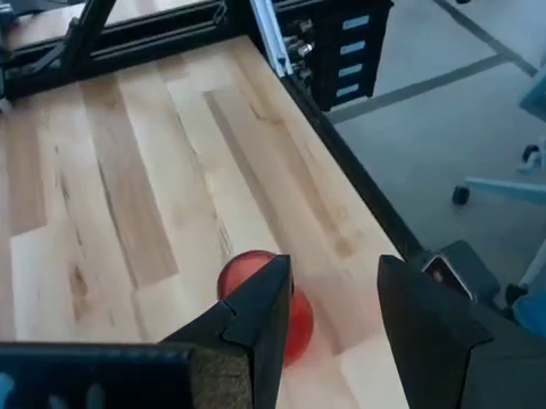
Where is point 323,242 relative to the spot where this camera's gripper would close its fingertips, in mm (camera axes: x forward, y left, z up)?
(231, -27, -15)

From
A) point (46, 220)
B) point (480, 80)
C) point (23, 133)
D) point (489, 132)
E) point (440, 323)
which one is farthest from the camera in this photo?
point (480, 80)

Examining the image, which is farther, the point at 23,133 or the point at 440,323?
the point at 23,133

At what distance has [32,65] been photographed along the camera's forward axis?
0.47m

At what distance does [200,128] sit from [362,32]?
335mm

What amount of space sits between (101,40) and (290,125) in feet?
0.93

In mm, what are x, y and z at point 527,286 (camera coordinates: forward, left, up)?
(1117, -826, -268)

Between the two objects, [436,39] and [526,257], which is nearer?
[526,257]

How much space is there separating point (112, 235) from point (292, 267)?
0.567ft

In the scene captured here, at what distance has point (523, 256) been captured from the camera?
1.20 m

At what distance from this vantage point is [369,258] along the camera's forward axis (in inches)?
12.84

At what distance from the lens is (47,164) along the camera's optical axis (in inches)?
16.27

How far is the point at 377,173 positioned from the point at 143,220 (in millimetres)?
1218

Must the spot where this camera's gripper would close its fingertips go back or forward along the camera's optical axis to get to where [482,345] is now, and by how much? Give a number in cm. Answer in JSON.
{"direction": "back", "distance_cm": 5.3}

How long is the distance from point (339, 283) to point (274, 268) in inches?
9.25

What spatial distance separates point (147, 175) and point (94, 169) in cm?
5.8

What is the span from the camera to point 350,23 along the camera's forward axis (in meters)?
0.57

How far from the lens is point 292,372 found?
27.9 cm

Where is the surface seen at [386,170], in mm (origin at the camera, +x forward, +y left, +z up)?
(1451, -458, 135)

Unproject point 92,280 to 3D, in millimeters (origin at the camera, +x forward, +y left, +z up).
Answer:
(334, 156, -66)

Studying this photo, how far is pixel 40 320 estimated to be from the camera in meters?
0.32

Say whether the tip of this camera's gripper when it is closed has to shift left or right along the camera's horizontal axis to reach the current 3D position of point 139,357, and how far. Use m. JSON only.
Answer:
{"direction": "left", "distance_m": 0.033}

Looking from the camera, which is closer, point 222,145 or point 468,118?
point 222,145

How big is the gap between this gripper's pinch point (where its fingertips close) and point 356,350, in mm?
205

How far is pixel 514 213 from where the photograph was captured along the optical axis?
129.5 centimetres

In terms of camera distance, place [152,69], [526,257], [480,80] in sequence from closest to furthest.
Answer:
1. [152,69]
2. [526,257]
3. [480,80]

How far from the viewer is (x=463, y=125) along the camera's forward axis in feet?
5.11
